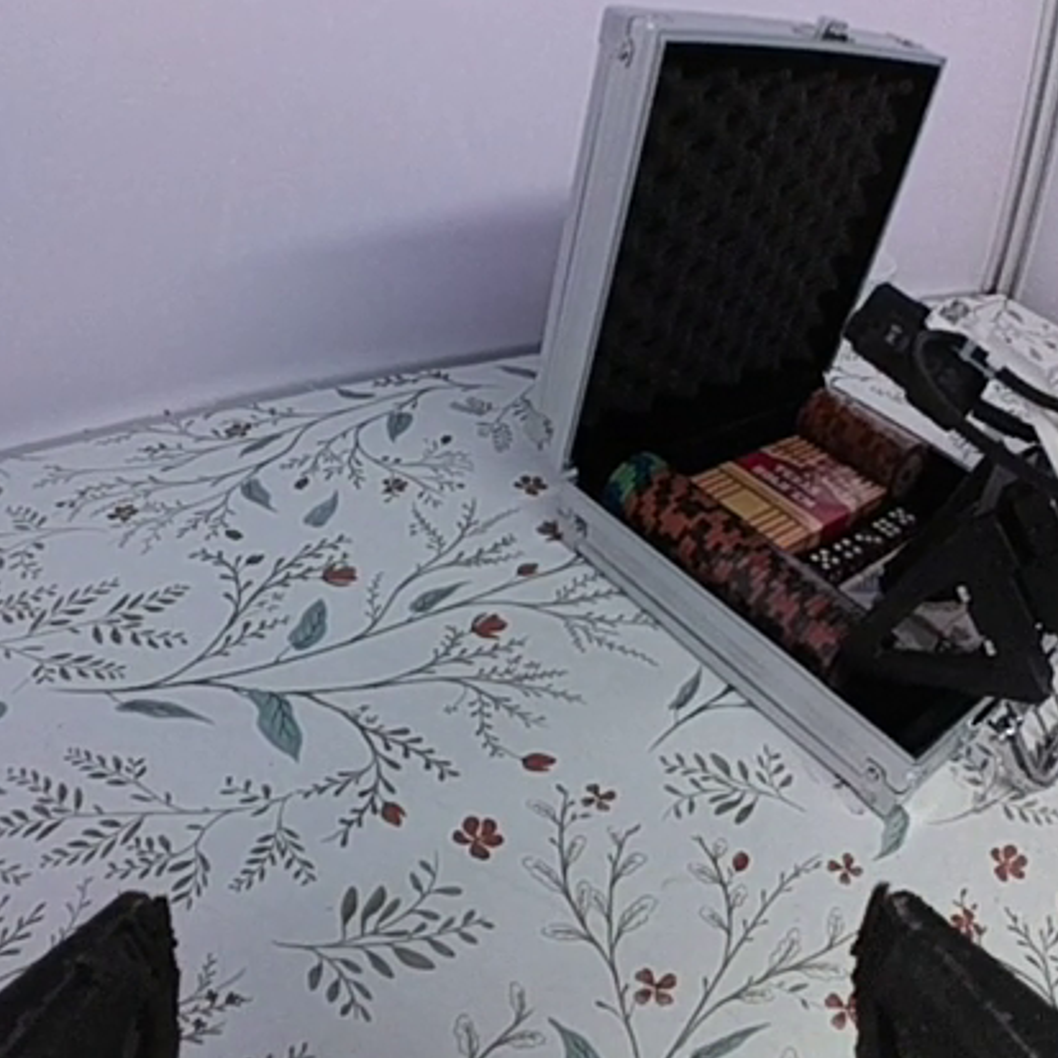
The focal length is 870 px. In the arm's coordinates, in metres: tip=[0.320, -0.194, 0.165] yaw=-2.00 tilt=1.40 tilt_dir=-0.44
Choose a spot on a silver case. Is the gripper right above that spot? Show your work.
Silver case: pixel (872, 764)
Spot straight below the gripper: below the picture
Gap right in the picture: about 0.137 m
Gap up in the picture: about 0.138 m
Picture right, in the arm's axes = (cos(yaw), sin(yaw)) = (cos(-2.00), sin(-2.00)) = (-0.416, -0.909)
Picture up, in the arm's axes = (-sin(yaw), cos(yaw)) = (0.909, -0.416)
Move = gap right * picture right + gap up * picture up = 0.137 * (-0.416, -0.909) + 0.138 * (0.909, -0.416) = (0.068, -0.182) m
Target = tip + move = (0.320, -0.194) + (0.068, -0.182) = (0.388, -0.376) m
Length of the move = sqrt(0.068^2 + (-0.182)^2) = 0.194 m
Lined up (within 0.02 m)? 0.194 >= 0.02, so no
